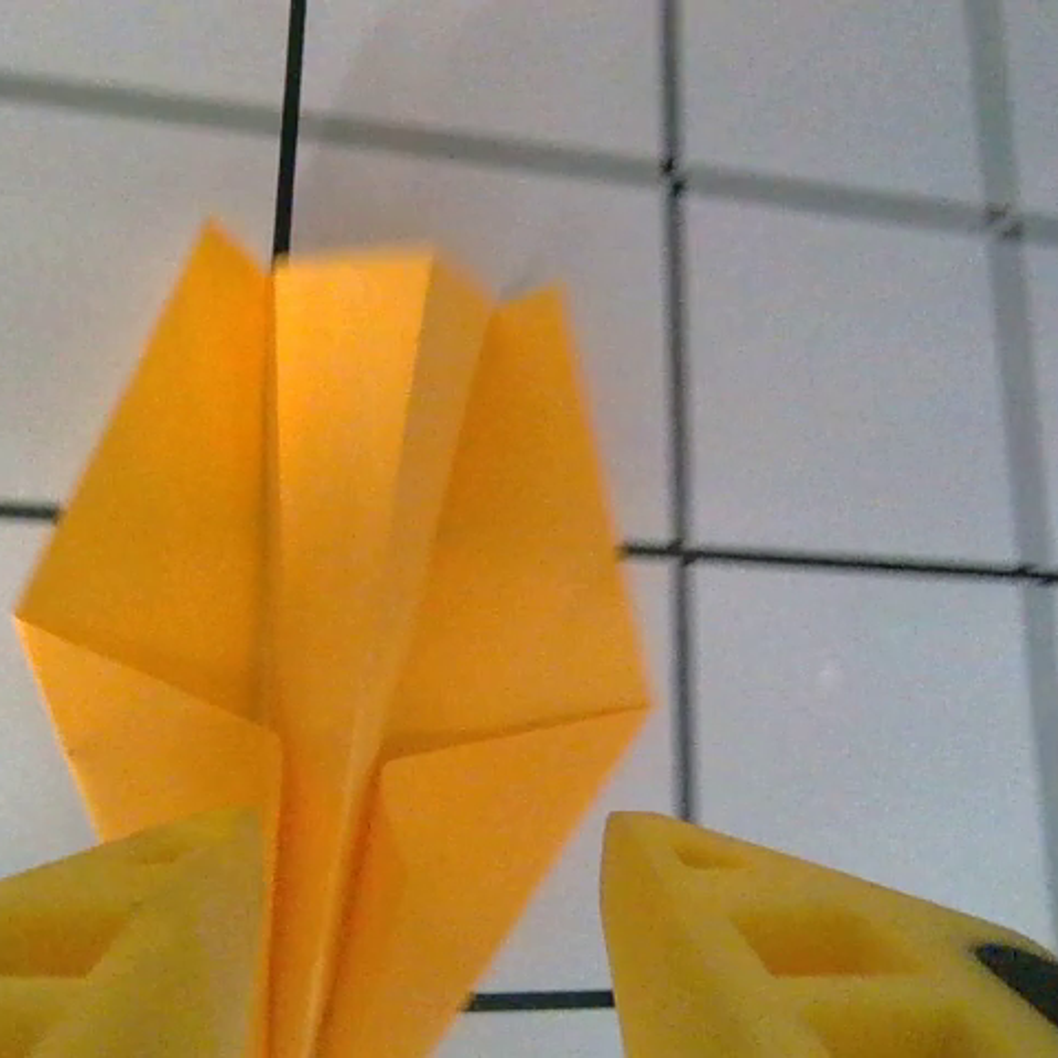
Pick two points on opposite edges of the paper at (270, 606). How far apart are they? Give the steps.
Real span: about 12.0 cm
Edges: (69, 507), (605, 772)
Span in pixels = sqrt((605 - 69)^2 + (772 - 507)^2) = 598 px
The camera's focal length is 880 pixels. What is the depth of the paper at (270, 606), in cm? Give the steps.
Distance from the camera = focal length * real span / span in pixels = 880 * 12.0 / 598 = 17.7 cm
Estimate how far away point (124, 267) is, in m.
0.199
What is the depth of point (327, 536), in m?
0.177
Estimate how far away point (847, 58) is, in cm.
24.4
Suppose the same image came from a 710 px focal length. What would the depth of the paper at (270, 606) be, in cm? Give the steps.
Distance from the camera = focal length * real span / span in pixels = 710 * 12.0 / 598 = 14.2 cm
